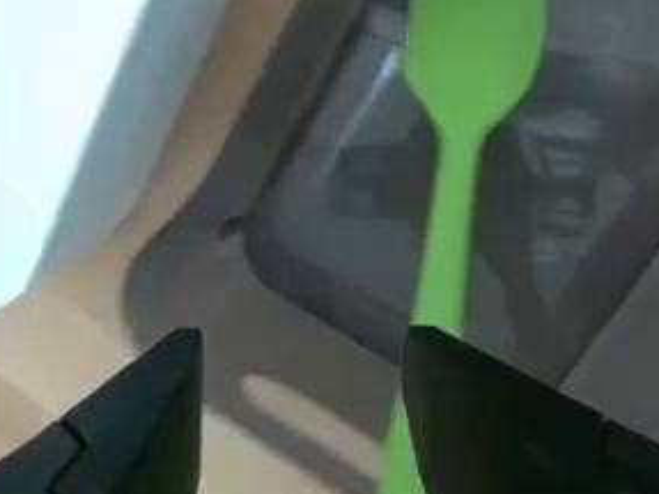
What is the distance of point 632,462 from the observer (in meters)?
0.069

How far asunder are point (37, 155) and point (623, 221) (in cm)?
21.2

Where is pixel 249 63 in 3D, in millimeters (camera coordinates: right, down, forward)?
(-30, -66, 266)

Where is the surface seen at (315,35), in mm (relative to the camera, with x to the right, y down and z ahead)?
(-6, -74, 261)

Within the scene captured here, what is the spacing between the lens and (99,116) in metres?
0.189

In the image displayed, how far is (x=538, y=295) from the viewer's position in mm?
264

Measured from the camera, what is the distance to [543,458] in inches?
2.78

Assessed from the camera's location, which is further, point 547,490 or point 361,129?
point 361,129

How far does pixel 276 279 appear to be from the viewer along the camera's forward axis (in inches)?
11.01

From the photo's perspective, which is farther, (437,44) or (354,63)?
(354,63)

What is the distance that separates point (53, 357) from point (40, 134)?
0.093 m

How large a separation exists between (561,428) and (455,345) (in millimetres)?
25

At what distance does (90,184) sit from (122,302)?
0.094 metres

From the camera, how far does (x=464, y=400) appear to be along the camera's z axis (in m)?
0.086

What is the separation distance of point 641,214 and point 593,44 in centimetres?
5.7

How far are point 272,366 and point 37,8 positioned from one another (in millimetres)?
166

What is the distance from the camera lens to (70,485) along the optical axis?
0.059m

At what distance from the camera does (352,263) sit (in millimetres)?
275

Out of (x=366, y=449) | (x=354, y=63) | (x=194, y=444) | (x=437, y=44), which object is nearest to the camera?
(x=194, y=444)

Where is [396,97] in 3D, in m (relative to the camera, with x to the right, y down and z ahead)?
(0.022, -0.052, 0.261)

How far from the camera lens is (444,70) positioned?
0.755 ft

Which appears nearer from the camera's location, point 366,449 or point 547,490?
point 547,490

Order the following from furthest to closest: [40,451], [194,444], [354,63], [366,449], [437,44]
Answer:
[366,449] → [354,63] → [437,44] → [194,444] → [40,451]
